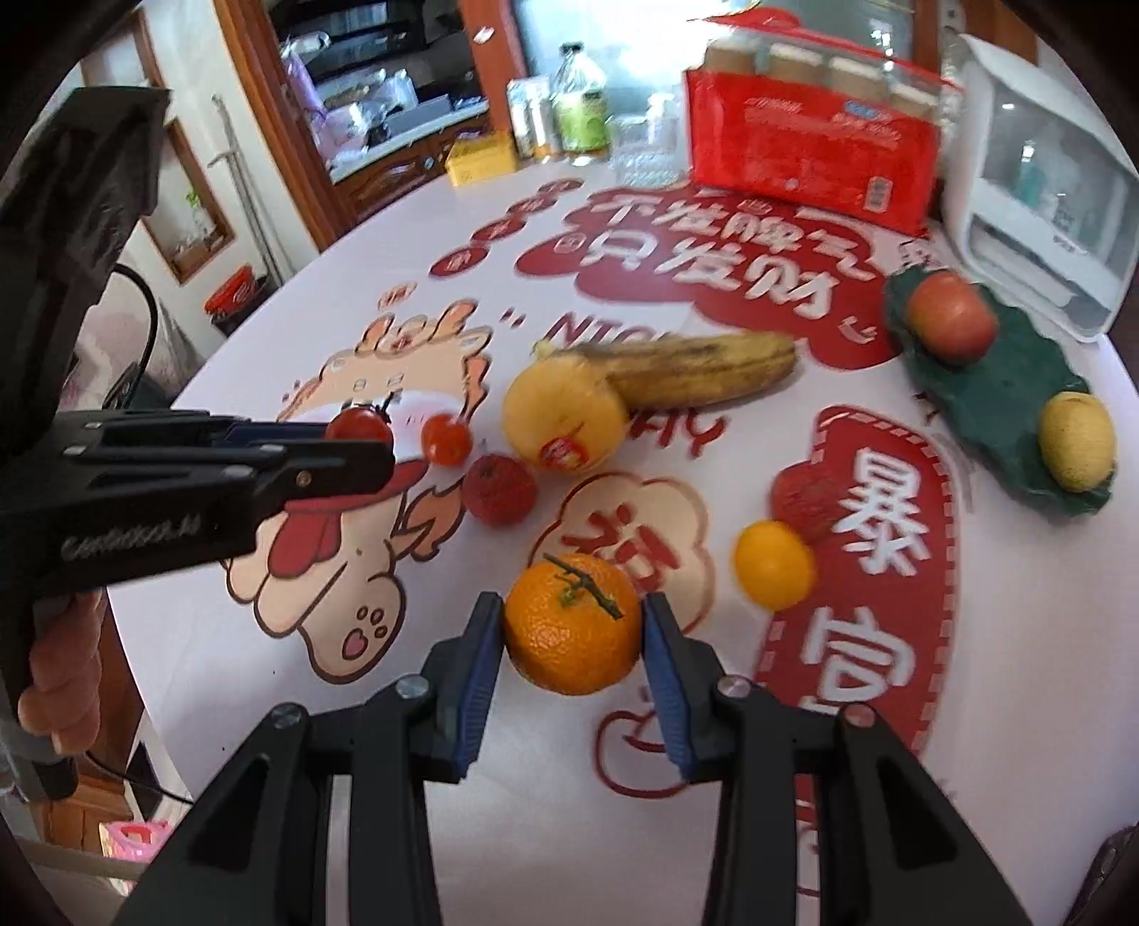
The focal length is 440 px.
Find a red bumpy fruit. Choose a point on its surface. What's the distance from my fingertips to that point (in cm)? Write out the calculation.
Where the fingertips would meet: at (574, 610), depth ≈ 12.9 cm
Red bumpy fruit: at (500, 491), depth ≈ 18.5 cm
Forward = object depth - fingertip depth = 18.5 - 12.9 = 5.6 cm
Right of the fingertips ≈ -3.1 cm
Down from the fingertips ≈ -3.6 cm
Distance = √(forward² + right² + down²) = √(5.6² + (-3.1)² + (-3.6)²) = 7.3 cm
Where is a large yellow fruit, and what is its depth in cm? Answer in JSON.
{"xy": [563, 421], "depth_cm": 17.3}
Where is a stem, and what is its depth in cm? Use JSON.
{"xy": [589, 582], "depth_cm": 10.9}
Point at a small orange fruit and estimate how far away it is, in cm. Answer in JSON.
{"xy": [773, 564], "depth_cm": 14.7}
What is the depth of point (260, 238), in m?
1.001
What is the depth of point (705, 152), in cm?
35.6
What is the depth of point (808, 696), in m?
0.140
